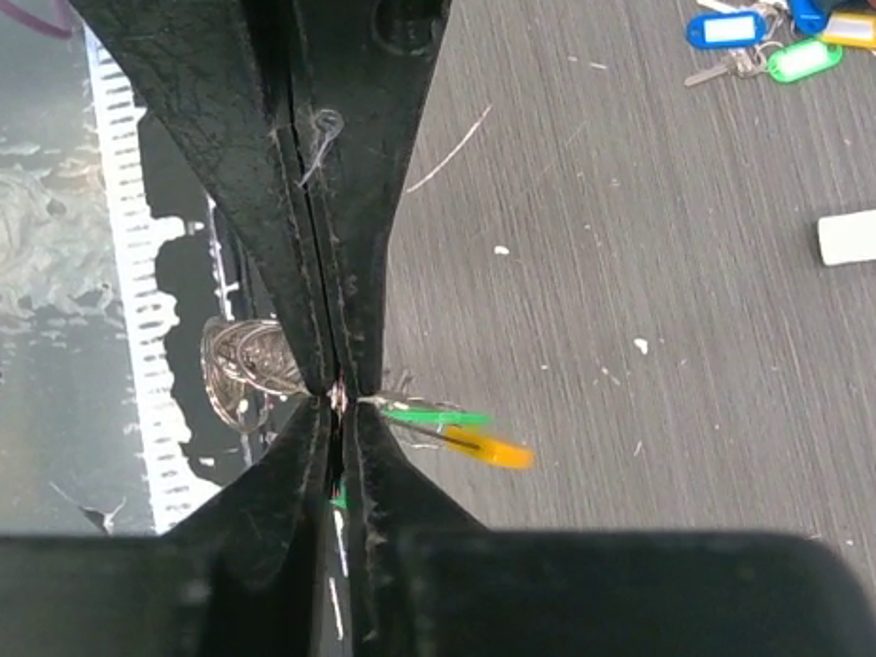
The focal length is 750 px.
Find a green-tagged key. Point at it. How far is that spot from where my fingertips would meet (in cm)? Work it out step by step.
Where the fingertips would meet: pixel (336, 412), depth ≈ 14.9 cm
Green-tagged key: pixel (808, 57), depth ≈ 46.9 cm
Forward = object depth - fingertip depth = 46.9 - 14.9 = 32.0 cm
Right of the fingertips ≈ 29.6 cm
Down from the fingertips ≈ -18.7 cm
Straight-line distance = √(forward² + right² + down²) = √(32.0² + 29.6² + (-18.7)²) = 47.4 cm
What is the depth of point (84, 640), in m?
0.039
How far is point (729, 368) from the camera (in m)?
0.461
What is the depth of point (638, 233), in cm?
47.3
